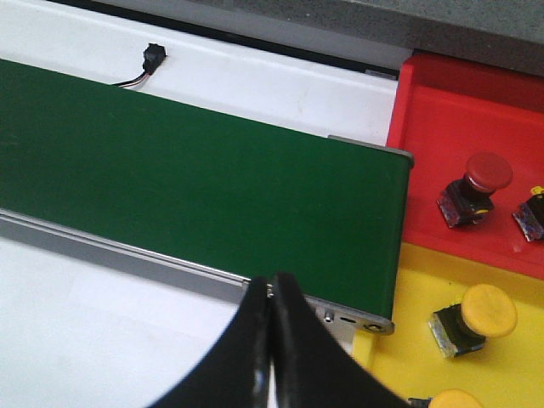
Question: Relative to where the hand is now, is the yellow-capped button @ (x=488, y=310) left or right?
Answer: Right

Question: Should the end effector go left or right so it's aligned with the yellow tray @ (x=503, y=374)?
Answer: Right

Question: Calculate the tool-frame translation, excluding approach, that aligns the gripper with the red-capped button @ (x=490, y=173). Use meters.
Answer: Right by 0.182 meters, down by 0.038 meters

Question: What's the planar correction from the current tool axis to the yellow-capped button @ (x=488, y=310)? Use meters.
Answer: Right by 0.150 meters, down by 0.110 meters

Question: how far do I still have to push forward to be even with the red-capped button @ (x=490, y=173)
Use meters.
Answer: 0.244 meters

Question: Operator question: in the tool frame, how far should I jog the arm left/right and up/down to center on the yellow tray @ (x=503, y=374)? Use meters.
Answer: Right by 0.188 meters, down by 0.189 meters

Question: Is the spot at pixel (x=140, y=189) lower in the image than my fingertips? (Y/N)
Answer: N

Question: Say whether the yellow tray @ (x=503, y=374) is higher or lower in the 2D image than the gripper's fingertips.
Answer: Lower

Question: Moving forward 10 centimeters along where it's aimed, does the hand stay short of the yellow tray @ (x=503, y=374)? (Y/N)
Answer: Y

